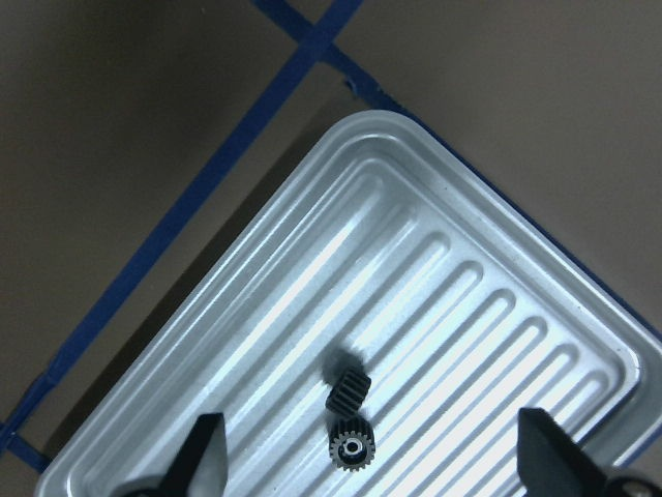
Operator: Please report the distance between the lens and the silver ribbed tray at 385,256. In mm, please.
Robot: ~216 mm
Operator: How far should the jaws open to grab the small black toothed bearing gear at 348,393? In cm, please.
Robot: ~1.4 cm
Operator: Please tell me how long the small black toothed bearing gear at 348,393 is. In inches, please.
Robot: ~0.8 in
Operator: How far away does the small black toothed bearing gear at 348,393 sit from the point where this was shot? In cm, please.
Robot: ~21.6 cm
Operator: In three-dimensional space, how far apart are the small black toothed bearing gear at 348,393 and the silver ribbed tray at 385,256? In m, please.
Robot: ~0.064 m
